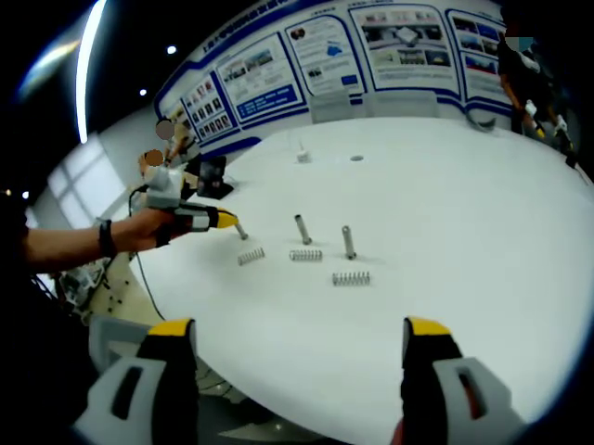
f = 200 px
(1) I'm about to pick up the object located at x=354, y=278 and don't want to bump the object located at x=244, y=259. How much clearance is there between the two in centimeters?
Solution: 14 cm
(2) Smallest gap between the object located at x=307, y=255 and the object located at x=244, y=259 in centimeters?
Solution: 6 cm
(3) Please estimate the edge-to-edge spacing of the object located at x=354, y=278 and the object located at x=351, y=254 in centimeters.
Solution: 3 cm
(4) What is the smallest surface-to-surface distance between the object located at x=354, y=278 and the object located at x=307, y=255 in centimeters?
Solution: 5 cm
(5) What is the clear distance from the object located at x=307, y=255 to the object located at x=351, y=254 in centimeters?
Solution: 4 cm
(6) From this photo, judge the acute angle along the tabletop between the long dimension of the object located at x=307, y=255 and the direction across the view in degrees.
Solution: 12 deg
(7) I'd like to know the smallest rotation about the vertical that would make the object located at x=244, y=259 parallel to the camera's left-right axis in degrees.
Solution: 13 deg
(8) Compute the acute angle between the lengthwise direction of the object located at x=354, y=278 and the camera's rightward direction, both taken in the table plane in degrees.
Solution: 11 deg
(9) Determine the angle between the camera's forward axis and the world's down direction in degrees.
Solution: 53 deg
